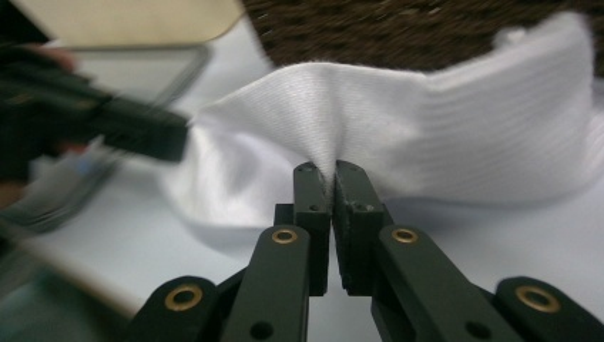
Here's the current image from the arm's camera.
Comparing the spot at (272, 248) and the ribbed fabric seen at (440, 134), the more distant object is the ribbed fabric seen at (440, 134).
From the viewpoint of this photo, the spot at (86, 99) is 14.7cm away.
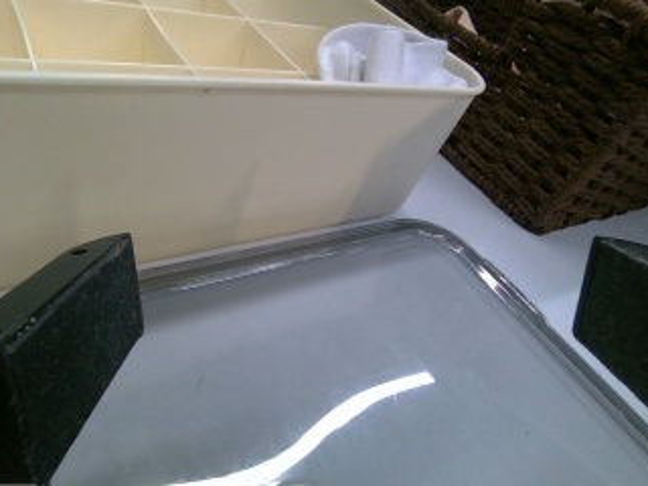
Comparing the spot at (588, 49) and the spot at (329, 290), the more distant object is the spot at (588, 49).
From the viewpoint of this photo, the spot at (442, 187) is 28.0cm away.
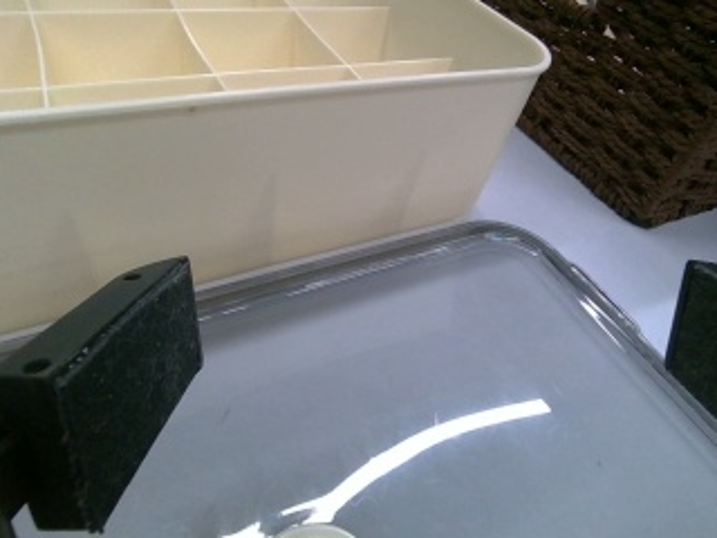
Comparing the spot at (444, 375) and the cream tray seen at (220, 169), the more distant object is the spot at (444, 375).
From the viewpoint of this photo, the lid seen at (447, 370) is 17.1cm away.
